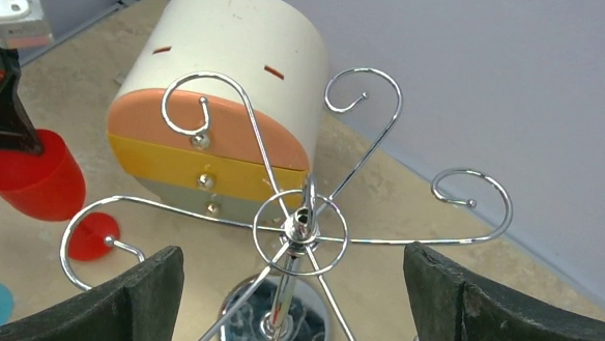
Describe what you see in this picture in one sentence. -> A shiny metal stand with curled wire arms and a ring at its top is seen from above between two dark gripper fingers, with a rounded cream, orange and yellow object behind it and some red objects to the left.
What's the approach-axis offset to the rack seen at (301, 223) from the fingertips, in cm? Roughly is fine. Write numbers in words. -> five centimetres
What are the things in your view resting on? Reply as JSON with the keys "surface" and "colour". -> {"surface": "flat, plain surface", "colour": "tan"}
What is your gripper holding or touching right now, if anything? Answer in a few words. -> Nothing that can be seen.
